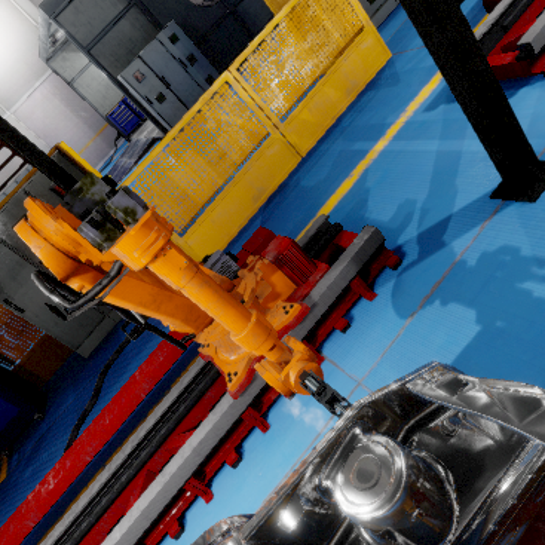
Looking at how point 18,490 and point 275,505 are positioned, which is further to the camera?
point 18,490

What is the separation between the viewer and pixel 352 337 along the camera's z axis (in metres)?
3.59

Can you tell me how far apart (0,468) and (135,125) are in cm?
1608

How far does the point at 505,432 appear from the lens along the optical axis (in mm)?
1638

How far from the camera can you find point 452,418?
5.73 ft

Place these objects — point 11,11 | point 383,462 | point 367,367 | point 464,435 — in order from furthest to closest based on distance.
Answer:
point 11,11, point 367,367, point 464,435, point 383,462

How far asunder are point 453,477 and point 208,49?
14.5 metres

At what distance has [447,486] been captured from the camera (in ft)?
5.27

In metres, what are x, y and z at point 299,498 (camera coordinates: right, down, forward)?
(0.09, 0.74, 1.55)

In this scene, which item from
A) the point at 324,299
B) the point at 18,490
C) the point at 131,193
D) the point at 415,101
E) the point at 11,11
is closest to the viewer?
the point at 131,193

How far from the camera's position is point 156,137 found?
15378mm

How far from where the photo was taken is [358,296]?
3745mm

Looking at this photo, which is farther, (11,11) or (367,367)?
(11,11)

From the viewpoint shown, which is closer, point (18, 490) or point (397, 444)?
point (397, 444)

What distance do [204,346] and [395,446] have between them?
2.65 metres

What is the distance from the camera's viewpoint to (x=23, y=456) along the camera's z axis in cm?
639

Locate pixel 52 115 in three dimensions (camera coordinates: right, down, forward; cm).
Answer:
(-967, -692, 2105)

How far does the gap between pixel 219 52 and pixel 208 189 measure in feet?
31.9

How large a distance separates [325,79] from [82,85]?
16.4 meters

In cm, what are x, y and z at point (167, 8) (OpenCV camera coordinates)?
(-291, -732, 1324)

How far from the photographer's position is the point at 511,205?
3374 mm

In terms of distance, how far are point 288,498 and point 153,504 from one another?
86.3 inches

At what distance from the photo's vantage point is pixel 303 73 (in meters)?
6.28
